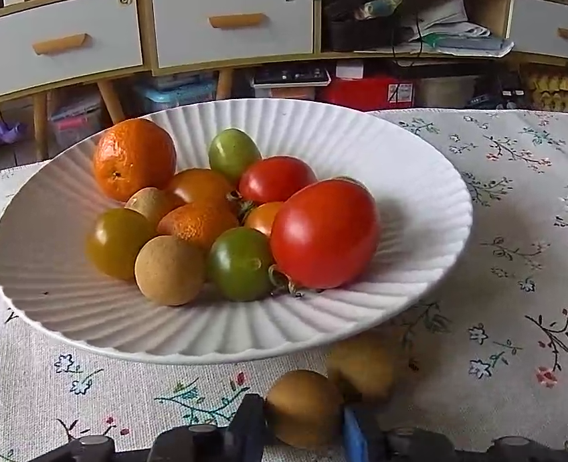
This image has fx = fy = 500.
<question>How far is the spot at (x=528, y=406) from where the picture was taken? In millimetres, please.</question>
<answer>159 mm</answer>
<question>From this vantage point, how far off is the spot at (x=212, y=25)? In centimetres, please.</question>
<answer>103.6 cm</answer>
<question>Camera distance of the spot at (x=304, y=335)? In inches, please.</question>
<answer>5.5 in</answer>
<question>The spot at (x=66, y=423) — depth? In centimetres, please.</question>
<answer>16.0 cm</answer>
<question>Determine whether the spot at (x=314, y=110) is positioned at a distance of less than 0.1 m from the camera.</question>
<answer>no</answer>
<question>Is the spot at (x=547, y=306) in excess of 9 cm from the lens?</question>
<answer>yes</answer>
